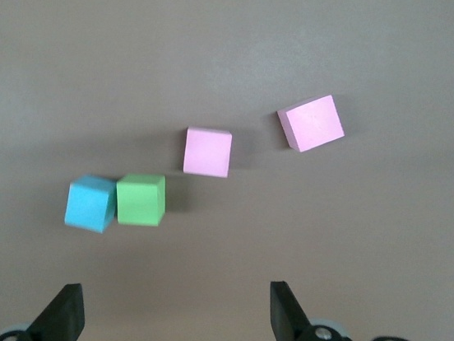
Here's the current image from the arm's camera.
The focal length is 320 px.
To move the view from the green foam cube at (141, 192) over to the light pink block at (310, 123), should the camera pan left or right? Right
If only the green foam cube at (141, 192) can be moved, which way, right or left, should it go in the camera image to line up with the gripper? Right
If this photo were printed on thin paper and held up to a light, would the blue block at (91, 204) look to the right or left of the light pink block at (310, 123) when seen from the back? Right
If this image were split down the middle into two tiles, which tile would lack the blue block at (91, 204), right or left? Right
